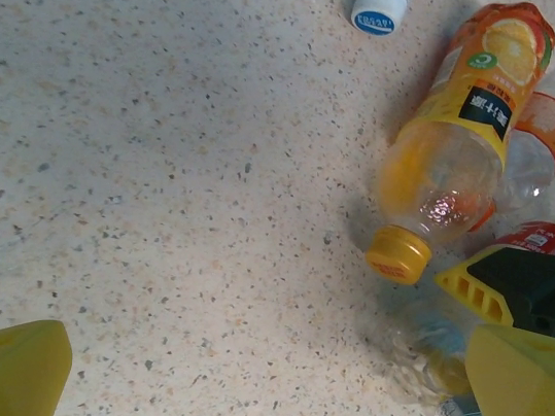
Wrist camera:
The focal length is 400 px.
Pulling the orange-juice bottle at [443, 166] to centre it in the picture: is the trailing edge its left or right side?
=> right
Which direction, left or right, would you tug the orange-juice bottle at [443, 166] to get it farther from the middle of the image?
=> right
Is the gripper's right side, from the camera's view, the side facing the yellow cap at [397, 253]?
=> yes
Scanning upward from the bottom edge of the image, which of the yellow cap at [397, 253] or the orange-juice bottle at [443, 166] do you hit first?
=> the yellow cap
